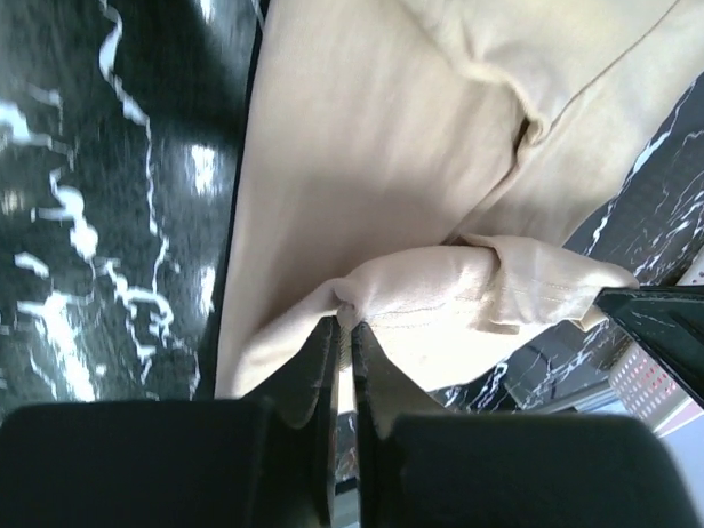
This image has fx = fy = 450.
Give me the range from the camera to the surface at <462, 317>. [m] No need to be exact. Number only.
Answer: 0.22
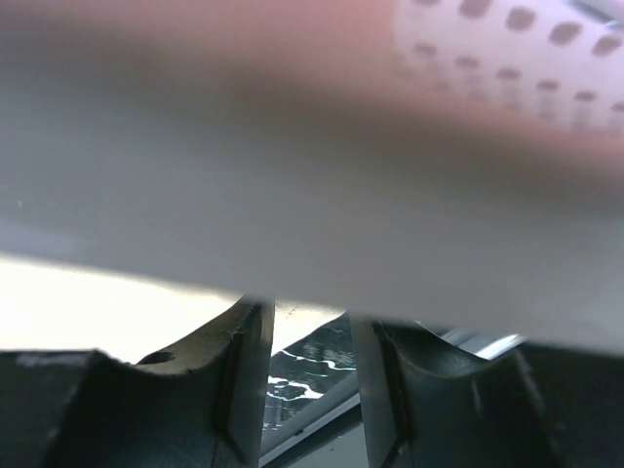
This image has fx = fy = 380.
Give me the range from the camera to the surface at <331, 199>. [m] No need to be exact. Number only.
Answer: 0.12
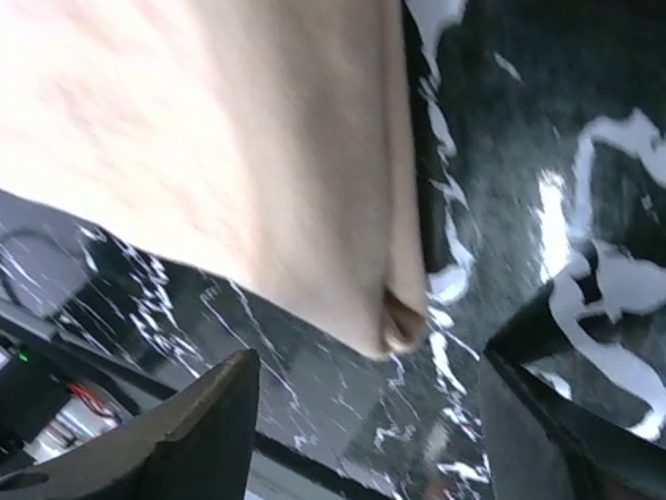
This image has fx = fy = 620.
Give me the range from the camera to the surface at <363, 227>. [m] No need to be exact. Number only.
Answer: 0.12
